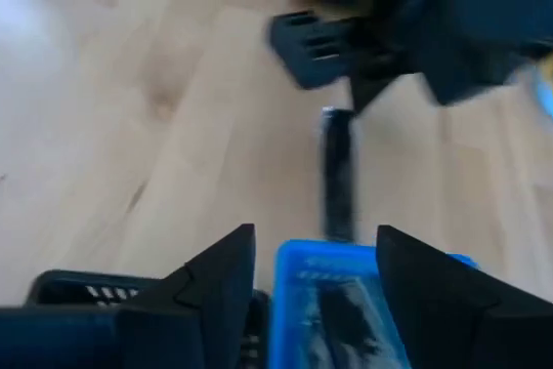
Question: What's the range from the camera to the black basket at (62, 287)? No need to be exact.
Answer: 153 millimetres

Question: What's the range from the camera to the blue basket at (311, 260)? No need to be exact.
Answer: 183 millimetres

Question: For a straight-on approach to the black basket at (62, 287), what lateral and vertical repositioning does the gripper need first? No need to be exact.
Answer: left 115 millimetres, down 43 millimetres

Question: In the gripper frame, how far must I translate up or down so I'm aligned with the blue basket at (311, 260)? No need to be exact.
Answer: down 48 millimetres

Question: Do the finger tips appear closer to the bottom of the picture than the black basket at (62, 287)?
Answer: no

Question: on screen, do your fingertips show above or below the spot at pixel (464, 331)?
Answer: above

